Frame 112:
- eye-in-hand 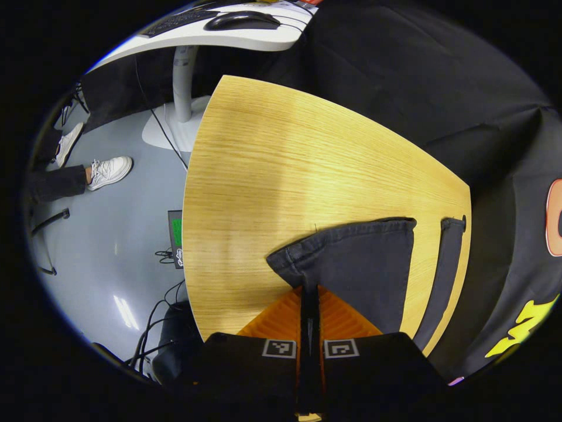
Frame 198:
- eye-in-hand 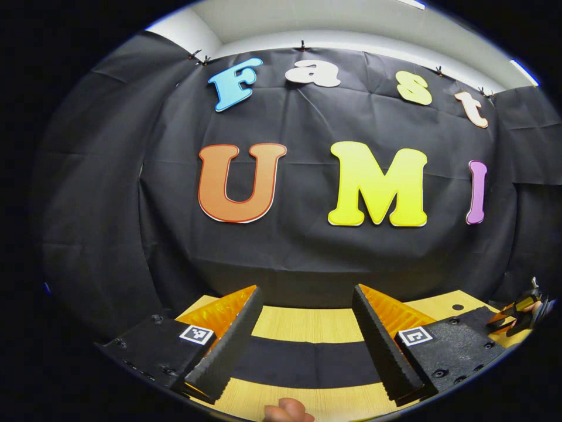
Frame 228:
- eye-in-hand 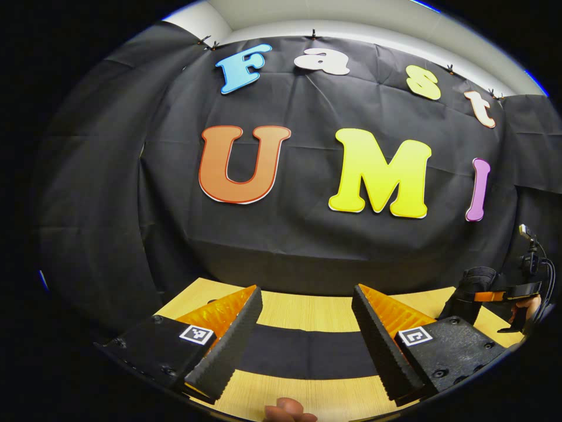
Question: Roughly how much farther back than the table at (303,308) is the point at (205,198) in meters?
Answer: 0.086 m

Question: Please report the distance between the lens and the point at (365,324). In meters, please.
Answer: 0.087 m

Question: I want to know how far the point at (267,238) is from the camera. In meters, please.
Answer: 0.577 m

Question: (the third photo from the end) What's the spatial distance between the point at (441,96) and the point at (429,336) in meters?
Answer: 0.829 m

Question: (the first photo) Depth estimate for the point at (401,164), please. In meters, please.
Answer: 0.198 m

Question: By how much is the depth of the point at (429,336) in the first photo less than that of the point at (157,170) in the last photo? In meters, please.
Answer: 0.338 m

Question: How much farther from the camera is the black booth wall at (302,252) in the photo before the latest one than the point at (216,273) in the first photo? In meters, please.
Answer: 0.434 m

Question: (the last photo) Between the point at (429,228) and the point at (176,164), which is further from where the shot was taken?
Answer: The point at (176,164)

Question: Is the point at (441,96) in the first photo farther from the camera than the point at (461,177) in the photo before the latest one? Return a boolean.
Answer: False

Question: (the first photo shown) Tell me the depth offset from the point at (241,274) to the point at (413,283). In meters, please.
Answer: 0.082 m

